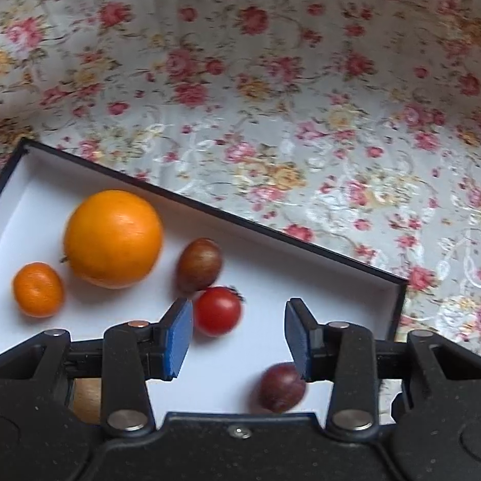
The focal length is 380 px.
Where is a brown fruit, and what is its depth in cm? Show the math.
Pixel: (199, 262)
Edge pixels: (199, 238), (199, 290)
Size in pixels = 290 - 238 = 52 px
Actual size: about 3.6 cm
Depth = focal length * actual size / size in pixels = 380 * 3.6 / 52 = 26.3 cm
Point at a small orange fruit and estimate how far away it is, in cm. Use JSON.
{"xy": [37, 285], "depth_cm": 24.3}
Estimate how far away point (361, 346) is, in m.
0.088
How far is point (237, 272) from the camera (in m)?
0.287
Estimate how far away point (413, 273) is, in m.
0.301
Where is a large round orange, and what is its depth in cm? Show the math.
Pixel: (114, 234)
Edge pixels: (94, 283), (132, 193)
Size in pixels = sqrt((132 - 94)^2 + (283 - 193)^2) = 98 px
Actual size: about 6.5 cm
Depth = focal length * actual size / size in pixels = 380 * 6.5 / 98 = 25.2 cm
